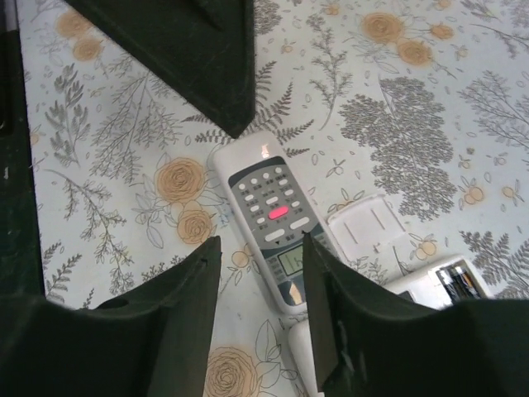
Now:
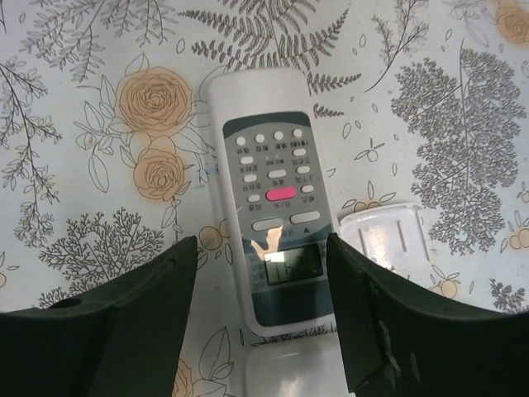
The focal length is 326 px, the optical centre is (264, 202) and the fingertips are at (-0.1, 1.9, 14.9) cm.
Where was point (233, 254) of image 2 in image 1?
[258, 264]
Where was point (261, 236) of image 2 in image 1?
[273, 244]
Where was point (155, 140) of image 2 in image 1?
[186, 204]
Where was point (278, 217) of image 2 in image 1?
[280, 228]
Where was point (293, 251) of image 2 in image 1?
[298, 249]
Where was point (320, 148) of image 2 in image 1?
[298, 176]
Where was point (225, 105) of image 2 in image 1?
[225, 167]
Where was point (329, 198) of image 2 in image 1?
[313, 206]
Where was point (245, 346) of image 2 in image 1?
[285, 329]
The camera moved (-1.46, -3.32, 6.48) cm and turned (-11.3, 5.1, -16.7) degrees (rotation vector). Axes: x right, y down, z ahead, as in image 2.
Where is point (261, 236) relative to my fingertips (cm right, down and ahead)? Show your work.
Match in image 1: (273, 244)
Lens distortion: small
With the camera's turn undone = (273, 244) rotated by (11.3, -5.1, 16.7) degrees = (241, 177)
Shift in y = 177 - 236 = -59 px
Pixels from centre = 177 - 202 = -25 px
Depth = (focal length × move down - pixels from centre × move ahead) / shift = (326 × (-3.32) - (-25) × 6.48) / (-59) = (-1082.32 - (-162)) / (-59) = -920.32 / (-59) = 15.6 cm
Right of the camera = (x - centre x) × depth / focal length = (261 - 264) × 15.6 / 326 = -0.1 cm
Down from the camera = (y - centre y) × depth / focal length = (236 - 202) × 15.6 / 326 = 1.6 cm
From the fingertips = (right, down, depth) - fingertips = (-0.1, 1.6, 15.6) - (-0.1, 1.9, 14.9) = (0.0, -0.3, 0.7) cm
Would the fingertips close on that exact spot? maybe
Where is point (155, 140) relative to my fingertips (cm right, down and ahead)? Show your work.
Match in image 1: (186, 204)
Lens distortion: small
With the camera's turn undone = (186, 204) rotated by (11.3, -5.1, 16.7) degrees = (165, 111)
Shift in y = 111 - 140 = -29 px
Pixels from centre = 111 - 202 = -91 px
Depth = (focal length × move down - pixels from centre × move ahead) / shift = (326 × (-3.32) - (-91) × 6.48) / (-29) = (-1082.32 - (-589.68)) / (-29) = -492.64 / (-29) = 17.0 cm
Right of the camera = (x - centre x) × depth / focal length = (155 - 264) × 17.0 / 326 = -5.7 cm
Down from the camera = (y - centre y) × depth / focal length = (140 - 202) × 17.0 / 326 = -3.2 cm
From the fingertips = (right, down, depth) - fingertips = (-5.7, -3.2, 17.0) - (-0.1, 1.9, 14.9) = (-5.6, -5.1, 2.1) cm
Would the fingertips close on that exact spot? no
